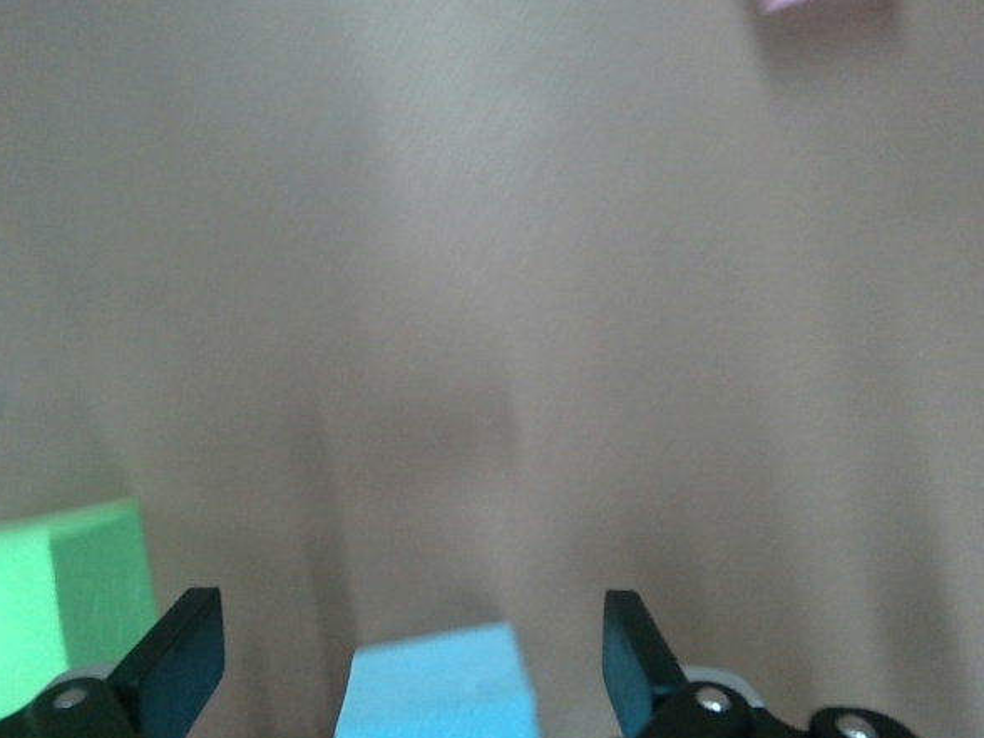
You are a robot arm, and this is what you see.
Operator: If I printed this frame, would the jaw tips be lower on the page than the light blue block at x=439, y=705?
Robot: No.
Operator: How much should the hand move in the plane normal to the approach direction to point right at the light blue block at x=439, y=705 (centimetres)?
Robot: Right by 0.6 centimetres, then down by 2.8 centimetres.
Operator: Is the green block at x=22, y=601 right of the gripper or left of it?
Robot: Left.
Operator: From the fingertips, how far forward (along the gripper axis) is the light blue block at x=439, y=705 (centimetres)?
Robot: Approximately 1.1 centimetres.
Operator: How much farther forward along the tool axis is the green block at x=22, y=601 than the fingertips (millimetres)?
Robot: Approximately 15 millimetres.
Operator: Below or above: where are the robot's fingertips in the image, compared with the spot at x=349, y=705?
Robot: Above.
